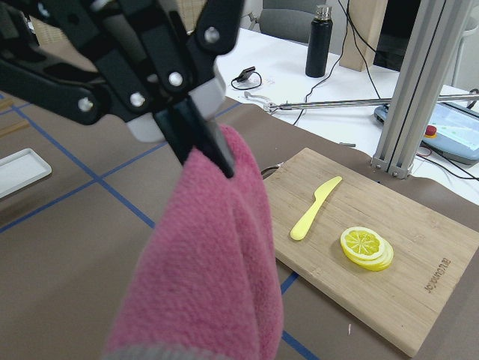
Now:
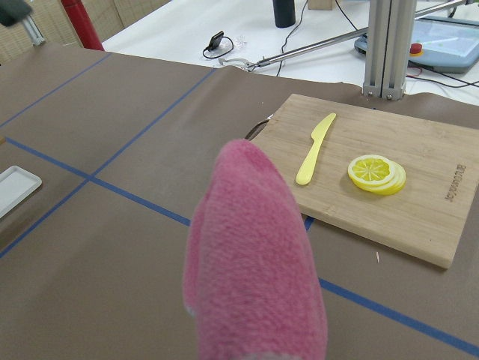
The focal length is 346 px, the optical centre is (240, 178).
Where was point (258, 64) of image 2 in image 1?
[280, 107]
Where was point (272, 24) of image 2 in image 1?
[302, 71]
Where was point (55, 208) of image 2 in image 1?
[58, 200]
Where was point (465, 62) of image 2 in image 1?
[473, 155]
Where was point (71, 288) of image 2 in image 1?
[54, 284]
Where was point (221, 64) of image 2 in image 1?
[246, 98]
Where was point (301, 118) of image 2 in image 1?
[308, 174]
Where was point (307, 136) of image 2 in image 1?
[310, 193]
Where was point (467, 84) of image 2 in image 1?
[472, 177]
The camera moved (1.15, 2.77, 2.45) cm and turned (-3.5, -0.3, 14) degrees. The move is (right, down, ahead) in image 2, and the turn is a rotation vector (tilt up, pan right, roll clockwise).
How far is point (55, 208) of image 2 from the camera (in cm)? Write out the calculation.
Match in image 1: (58, 200)
Lens distortion: small
Corrected for the turn = (58, 200) rotated by (3.5, 0.3, -14) degrees = (69, 222)
Shift in x = 69 − 55 = 14 px
Pixels from centre = 69 − 240 = -171 px
Depth = (focal length × move right − pixels from centre × move ahead) / shift = (346 × 1.15 − (-171) × 2.45) / 14 = (397.9 − (-418.95)) / 14 = 816.85 / 14 = 58.3 cm
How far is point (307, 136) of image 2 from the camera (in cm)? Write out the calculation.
Match in image 1: (310, 193)
Lens distortion: small
Corrected for the turn = (310, 193) rotated by (3.5, 0.3, -14) degrees = (311, 154)
Shift in y = 154 − 136 = 18 px
Pixels from centre = 154 − 178 = -24 px
Depth = (focal length × move down − pixels from centre × move ahead) / shift = (346 × 2.77 − (-24) × 2.45) / 18 = (958.42 − (-58.8)) / 18 = 1017.22 / 18 = 56.5 cm
